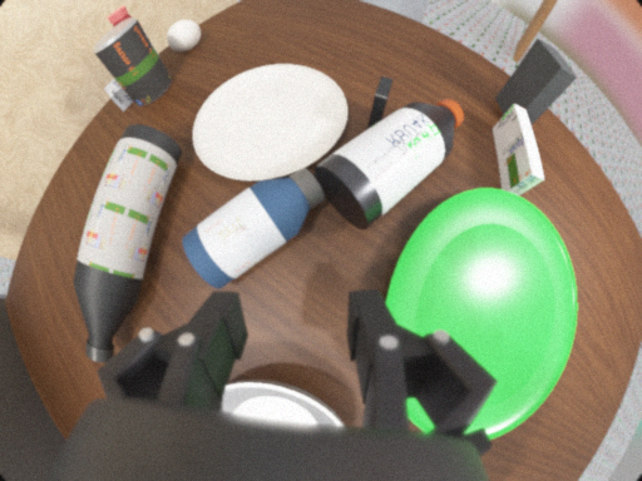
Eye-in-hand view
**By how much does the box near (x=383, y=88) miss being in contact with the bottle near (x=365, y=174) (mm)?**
7mm

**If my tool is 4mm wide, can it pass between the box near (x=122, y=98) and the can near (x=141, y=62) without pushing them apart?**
Yes

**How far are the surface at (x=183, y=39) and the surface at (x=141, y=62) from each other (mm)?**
103mm

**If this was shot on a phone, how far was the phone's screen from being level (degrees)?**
13 degrees

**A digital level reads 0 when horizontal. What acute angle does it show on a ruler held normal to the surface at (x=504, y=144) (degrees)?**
0 degrees

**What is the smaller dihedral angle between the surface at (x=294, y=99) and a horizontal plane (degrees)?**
0 degrees

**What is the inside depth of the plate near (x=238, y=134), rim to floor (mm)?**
10mm

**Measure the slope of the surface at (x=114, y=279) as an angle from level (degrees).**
60 degrees

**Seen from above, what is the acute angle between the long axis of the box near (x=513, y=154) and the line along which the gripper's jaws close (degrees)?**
77 degrees

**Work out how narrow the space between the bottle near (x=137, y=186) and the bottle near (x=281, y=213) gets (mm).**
45mm

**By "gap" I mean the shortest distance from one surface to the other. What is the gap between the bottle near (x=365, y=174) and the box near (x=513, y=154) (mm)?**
64mm

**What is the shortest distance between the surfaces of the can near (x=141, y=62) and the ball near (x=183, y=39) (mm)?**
45mm

